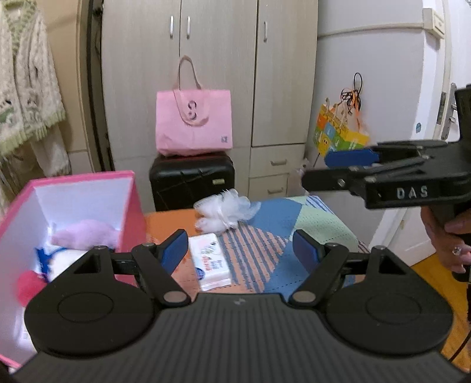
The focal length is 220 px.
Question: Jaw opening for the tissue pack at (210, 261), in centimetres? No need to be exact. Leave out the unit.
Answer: 4

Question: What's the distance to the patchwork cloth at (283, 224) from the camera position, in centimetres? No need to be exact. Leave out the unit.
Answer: 39

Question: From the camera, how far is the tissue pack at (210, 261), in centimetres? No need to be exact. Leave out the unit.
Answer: 28

